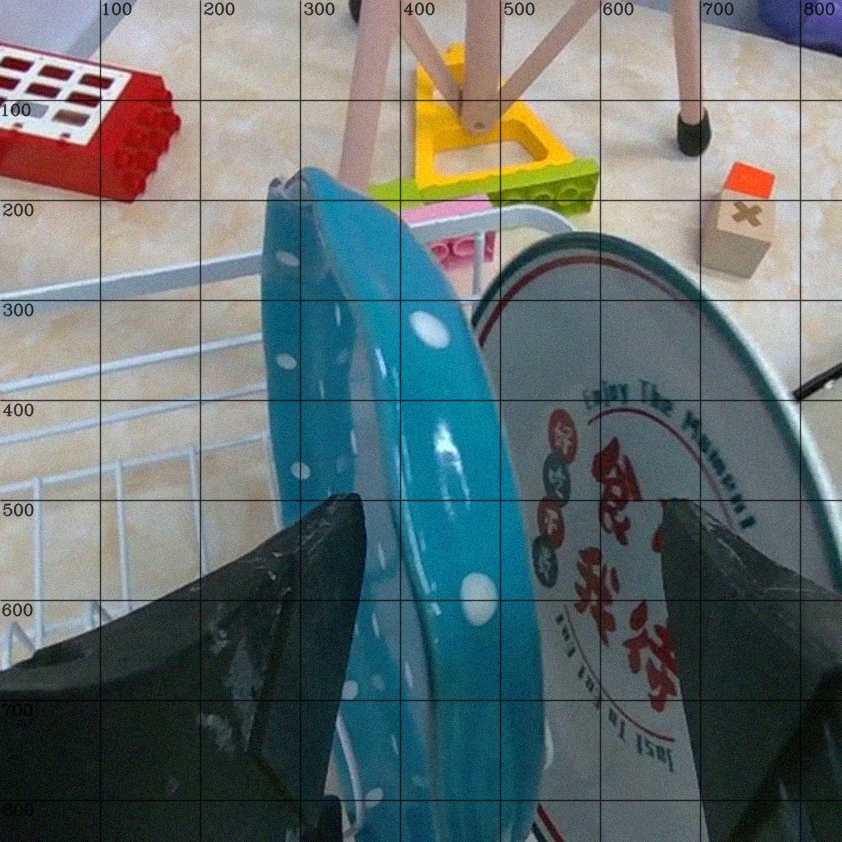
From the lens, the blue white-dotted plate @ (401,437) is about 11.4 cm away.
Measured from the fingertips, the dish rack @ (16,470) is 27.9 cm away.
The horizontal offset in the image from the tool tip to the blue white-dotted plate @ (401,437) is 1.6 cm left.
